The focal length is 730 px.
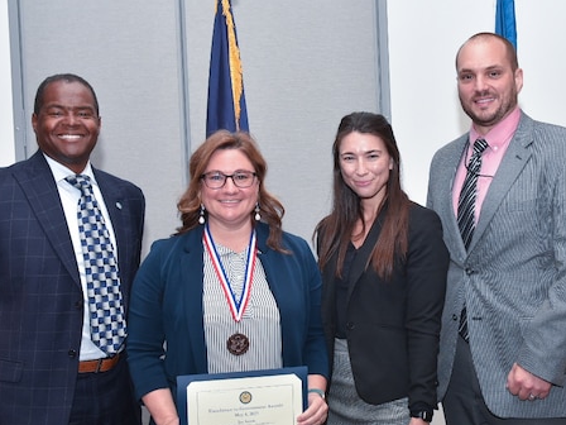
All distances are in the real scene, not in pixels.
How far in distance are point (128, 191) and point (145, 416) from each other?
1.68 metres

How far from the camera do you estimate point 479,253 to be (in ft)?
7.26

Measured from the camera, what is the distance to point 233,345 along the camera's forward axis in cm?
194

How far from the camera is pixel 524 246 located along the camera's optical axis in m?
2.17

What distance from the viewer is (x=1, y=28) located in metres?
3.64

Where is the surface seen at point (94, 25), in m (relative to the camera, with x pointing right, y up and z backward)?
(-0.94, 0.92, -3.64)

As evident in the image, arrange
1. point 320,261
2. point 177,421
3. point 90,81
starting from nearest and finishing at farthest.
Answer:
point 177,421
point 320,261
point 90,81

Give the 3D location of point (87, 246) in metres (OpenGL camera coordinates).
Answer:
(-0.57, -0.10, -2.13)

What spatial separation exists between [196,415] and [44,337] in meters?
0.52

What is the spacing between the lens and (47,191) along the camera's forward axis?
214 centimetres

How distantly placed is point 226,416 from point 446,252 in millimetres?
805

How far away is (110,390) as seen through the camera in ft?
7.11

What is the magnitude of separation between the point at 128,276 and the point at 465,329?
1.05m

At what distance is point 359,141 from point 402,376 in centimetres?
69

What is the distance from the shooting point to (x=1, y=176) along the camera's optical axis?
2134 mm

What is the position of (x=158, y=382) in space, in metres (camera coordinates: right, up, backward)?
(-0.34, -0.46, -1.96)

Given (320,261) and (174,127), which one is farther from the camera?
(174,127)

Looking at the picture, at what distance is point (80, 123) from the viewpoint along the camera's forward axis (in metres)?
2.20

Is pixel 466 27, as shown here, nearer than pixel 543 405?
No

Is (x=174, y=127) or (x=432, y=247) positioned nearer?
(x=432, y=247)

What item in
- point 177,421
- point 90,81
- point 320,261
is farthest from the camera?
point 90,81

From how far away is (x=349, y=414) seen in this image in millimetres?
2132

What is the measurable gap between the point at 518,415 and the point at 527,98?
2.24 meters
